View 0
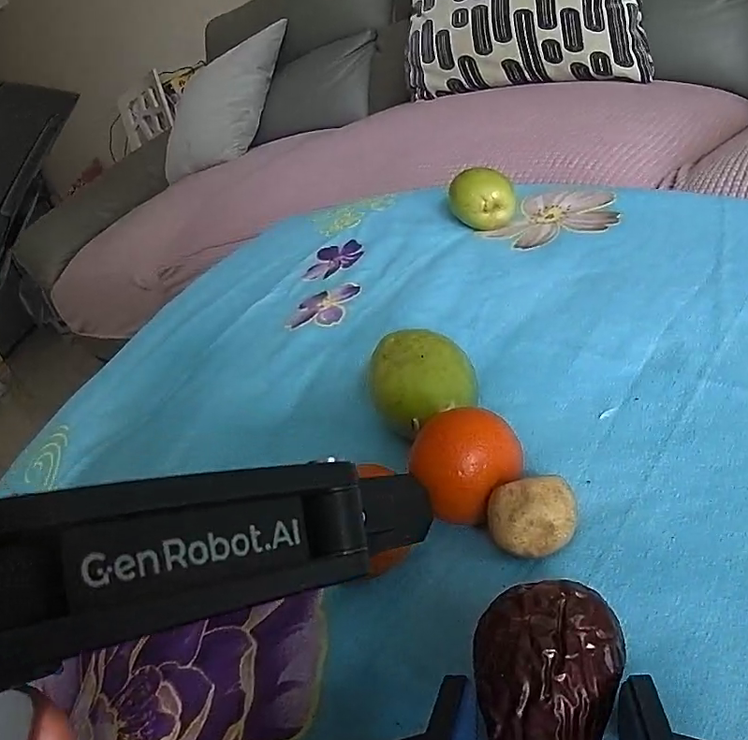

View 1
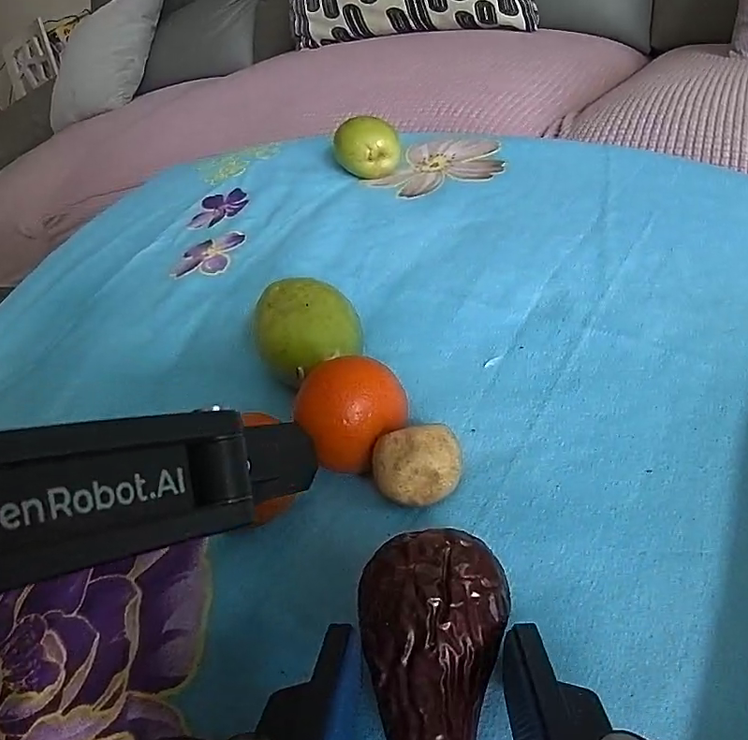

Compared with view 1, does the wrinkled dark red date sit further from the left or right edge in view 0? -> left
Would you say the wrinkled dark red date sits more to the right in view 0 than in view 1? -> yes
